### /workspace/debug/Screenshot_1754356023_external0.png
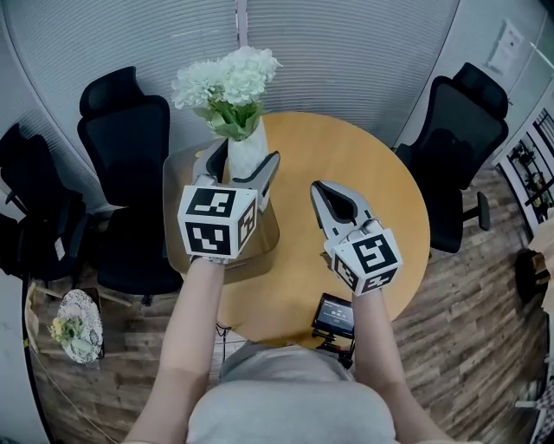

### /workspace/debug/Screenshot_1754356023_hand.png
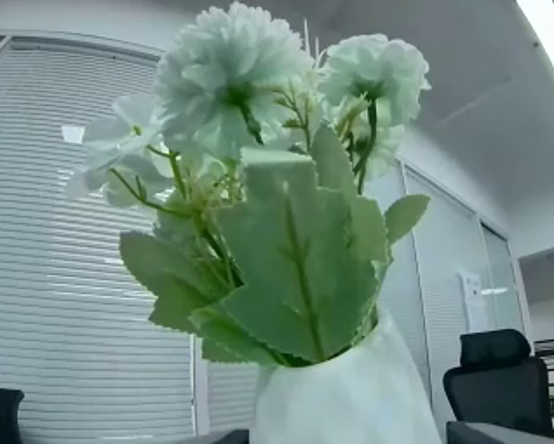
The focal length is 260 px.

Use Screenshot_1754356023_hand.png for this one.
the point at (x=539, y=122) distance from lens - 6.9 ft
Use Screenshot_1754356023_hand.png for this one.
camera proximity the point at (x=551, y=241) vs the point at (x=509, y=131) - The point at (x=551, y=241)
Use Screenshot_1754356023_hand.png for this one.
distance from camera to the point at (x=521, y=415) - 1.8 ft
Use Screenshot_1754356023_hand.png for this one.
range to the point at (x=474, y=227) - 6.2 ft
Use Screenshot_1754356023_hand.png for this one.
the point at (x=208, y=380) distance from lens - 2.3 ft
